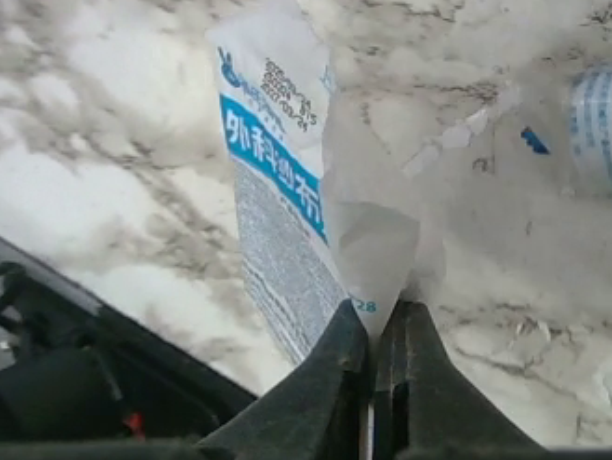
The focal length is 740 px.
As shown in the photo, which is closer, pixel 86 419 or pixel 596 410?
pixel 596 410

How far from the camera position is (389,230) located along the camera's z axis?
141mm

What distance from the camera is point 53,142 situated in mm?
410

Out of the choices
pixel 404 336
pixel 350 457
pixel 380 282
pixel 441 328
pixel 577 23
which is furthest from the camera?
pixel 441 328

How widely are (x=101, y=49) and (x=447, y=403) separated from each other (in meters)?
0.306

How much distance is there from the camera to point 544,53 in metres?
0.205

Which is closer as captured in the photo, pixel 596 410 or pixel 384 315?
pixel 384 315

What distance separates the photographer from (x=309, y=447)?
7.7 cm

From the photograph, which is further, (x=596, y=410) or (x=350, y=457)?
(x=596, y=410)

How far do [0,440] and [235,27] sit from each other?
28.7cm

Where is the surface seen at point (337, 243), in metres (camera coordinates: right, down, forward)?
(0.006, 0.002, 0.141)

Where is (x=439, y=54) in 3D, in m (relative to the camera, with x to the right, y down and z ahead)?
(0.043, -0.056, 0.230)

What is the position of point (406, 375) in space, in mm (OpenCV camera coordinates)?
(14, 20, 99)

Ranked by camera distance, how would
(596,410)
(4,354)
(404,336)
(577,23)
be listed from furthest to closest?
(4,354) > (596,410) > (577,23) > (404,336)

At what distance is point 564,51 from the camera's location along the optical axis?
0.201 m

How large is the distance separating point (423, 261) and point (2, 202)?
38.1cm

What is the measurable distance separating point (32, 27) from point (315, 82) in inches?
11.42

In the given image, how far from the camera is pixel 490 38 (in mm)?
216

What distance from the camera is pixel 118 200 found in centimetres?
38.4

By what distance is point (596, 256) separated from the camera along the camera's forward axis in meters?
0.213

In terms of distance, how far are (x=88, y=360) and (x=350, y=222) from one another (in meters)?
0.314

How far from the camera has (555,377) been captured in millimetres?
236
